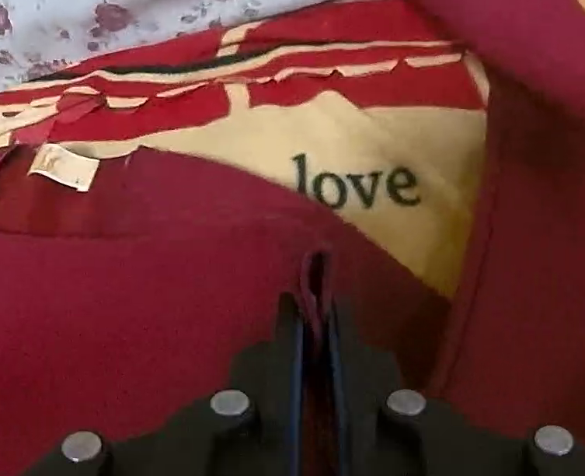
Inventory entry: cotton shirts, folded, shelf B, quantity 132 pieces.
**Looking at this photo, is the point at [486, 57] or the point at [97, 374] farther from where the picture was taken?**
the point at [486, 57]

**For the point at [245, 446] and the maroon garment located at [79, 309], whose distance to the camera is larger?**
the maroon garment located at [79, 309]

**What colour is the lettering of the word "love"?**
The lettering is black.

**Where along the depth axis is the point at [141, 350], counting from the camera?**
around 15.1 centimetres

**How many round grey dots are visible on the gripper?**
Four dots

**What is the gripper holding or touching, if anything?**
The gripper is pinching a fold of dark red fabric.

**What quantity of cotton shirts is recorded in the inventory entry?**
The recorded quantity is 132 pieces.

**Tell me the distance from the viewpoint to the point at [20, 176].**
around 23.4 centimetres

